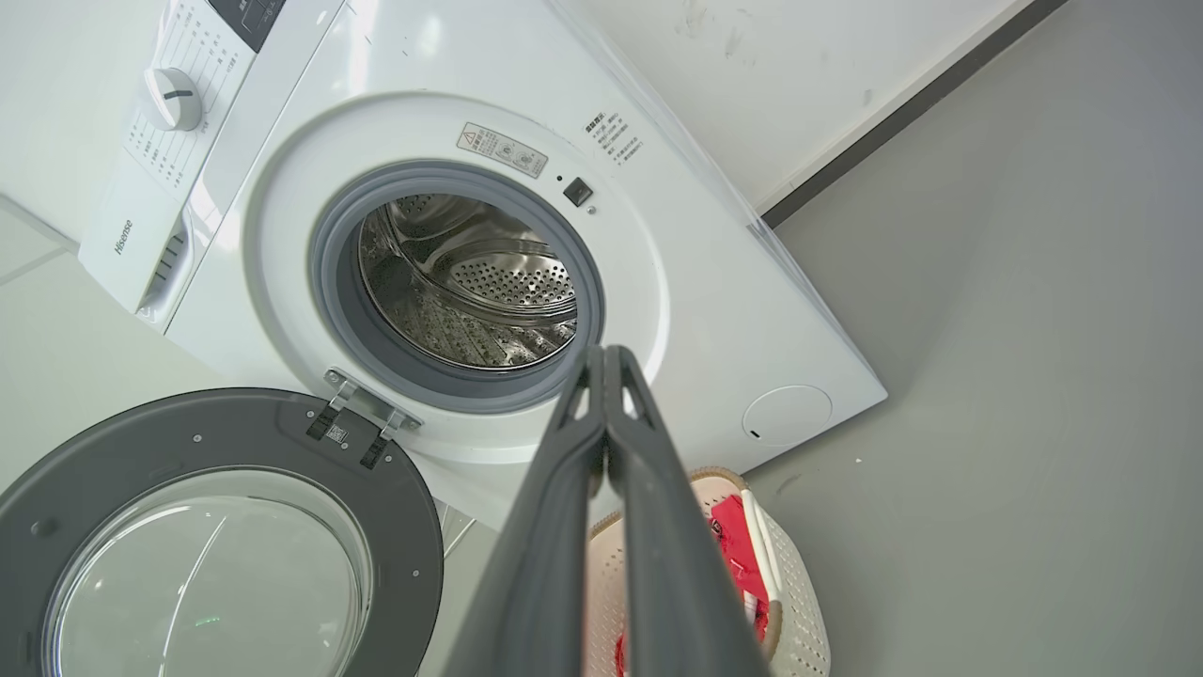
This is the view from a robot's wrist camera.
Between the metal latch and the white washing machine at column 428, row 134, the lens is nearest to the white washing machine.
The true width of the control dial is 0.051 m.
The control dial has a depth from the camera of 0.402 m.
